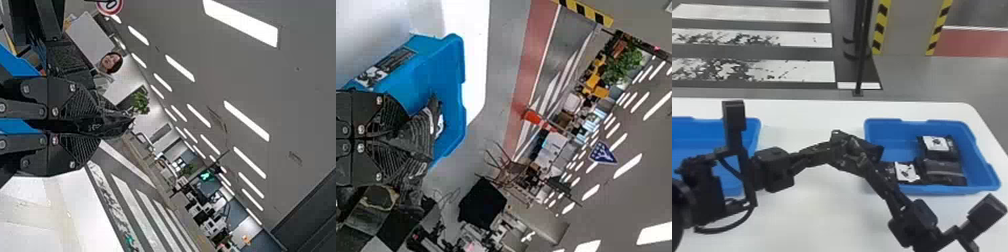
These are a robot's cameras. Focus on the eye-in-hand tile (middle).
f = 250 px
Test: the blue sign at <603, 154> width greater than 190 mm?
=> yes
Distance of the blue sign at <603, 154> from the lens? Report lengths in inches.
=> Looks like 177 in.
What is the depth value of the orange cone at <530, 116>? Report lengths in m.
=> Looks like 5.01 m.
